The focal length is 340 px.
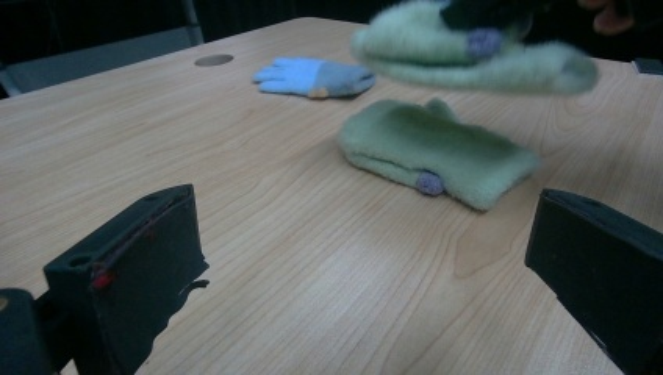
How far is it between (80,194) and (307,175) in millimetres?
147

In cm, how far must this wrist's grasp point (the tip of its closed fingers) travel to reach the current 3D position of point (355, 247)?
6.2

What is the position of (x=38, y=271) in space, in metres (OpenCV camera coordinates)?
(-0.146, 0.042, 0.168)

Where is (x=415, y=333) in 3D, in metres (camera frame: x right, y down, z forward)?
(0.034, 0.058, 0.132)

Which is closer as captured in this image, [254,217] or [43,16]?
[254,217]

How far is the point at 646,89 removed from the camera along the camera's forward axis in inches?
12.11

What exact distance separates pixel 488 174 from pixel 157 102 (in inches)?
12.10

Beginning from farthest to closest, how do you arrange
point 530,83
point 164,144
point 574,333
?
point 164,144 → point 530,83 → point 574,333

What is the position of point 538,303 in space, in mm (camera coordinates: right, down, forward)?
(88, 49, 141)

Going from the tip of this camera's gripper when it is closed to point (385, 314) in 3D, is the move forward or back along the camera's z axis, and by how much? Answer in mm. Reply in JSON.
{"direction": "forward", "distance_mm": 27}

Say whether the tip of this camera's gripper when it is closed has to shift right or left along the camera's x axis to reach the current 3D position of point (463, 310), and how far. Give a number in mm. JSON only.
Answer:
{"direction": "right", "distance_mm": 45}

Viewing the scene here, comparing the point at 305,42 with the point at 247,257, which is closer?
the point at 247,257

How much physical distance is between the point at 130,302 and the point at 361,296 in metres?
0.101

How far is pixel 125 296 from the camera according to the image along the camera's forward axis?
2.48 inches

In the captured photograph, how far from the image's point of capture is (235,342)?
133 mm

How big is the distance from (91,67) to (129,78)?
4.259ft

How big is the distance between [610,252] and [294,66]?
1.108 ft

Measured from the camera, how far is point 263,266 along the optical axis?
0.163m

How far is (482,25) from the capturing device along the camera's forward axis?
0.156 metres

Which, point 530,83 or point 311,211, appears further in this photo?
point 311,211

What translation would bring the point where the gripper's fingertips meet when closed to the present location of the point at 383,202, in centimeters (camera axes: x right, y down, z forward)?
(2.1, 0.2, 8.5)

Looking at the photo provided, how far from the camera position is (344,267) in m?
0.160

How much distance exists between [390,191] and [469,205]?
0.046 meters

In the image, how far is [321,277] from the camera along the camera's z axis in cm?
15.6

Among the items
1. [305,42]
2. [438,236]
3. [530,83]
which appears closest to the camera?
[530,83]

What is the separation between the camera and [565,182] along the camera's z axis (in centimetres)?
20.5

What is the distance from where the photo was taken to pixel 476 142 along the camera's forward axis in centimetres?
20.4
